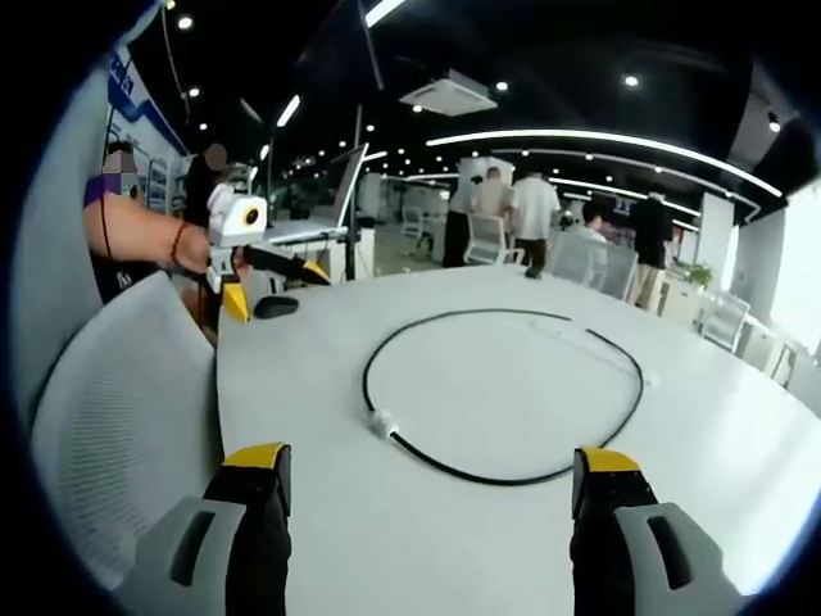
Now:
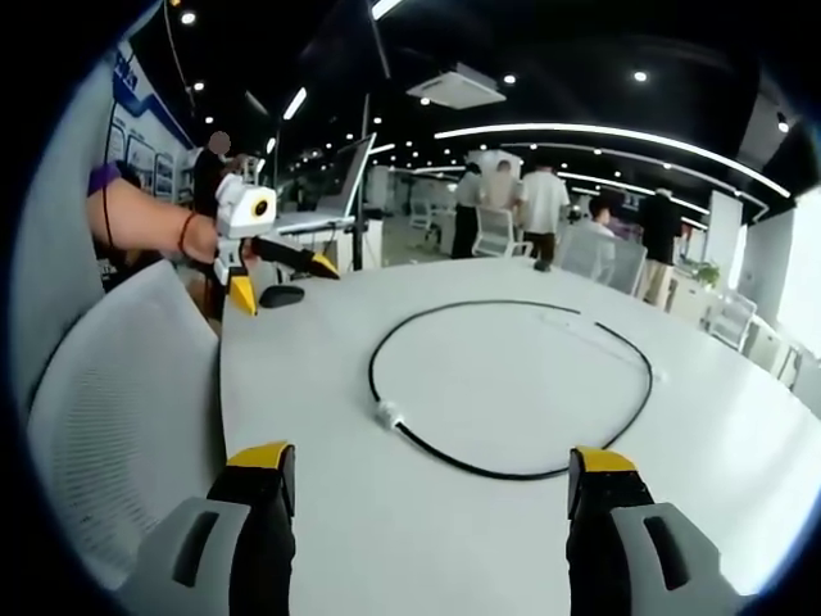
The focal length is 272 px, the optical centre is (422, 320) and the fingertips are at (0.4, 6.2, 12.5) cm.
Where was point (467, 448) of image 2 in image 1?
[460, 456]
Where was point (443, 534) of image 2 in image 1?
[439, 538]
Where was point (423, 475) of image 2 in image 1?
[419, 482]
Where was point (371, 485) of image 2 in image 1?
[367, 492]
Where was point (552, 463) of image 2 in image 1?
[543, 468]
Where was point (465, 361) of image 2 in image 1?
[457, 370]
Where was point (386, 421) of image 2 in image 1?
[381, 431]
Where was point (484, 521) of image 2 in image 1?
[479, 525]
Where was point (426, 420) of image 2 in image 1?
[420, 429]
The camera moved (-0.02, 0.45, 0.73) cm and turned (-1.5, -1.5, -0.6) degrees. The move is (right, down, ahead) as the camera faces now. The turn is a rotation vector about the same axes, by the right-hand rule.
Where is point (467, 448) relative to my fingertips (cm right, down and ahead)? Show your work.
In image 1: (460, 456)
Lens distortion: small
With the camera's turn undone = (460, 456) rotated by (1.5, 1.5, 0.6) degrees = (465, 448)
Parallax in x = 465 - 467 = -2 px, too small to triangulate
Estimated depth: about 23.5 cm
Right of the camera: about 4.3 cm
Down from the camera: about 12.2 cm
From the fingertips = (right, down, depth) - fingertips = (4.3, 12.2, 23.5) - (0.4, 6.2, 12.5) = (3.9, 6.0, 11.0) cm
If I closed now, would that point be between the fingertips? no
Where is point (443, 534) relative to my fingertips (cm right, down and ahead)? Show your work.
In image 1: (439, 538)
Lens distortion: too large to triangulate
Estimated depth: about 15.4 cm
Right of the camera: about 1.5 cm
Down from the camera: about 15.8 cm
From the fingertips = (right, down, depth) - fingertips = (1.5, 15.8, 15.4) - (0.4, 6.2, 12.5) = (1.1, 9.6, 2.9) cm
If I closed now, would that point be between the fingertips? no
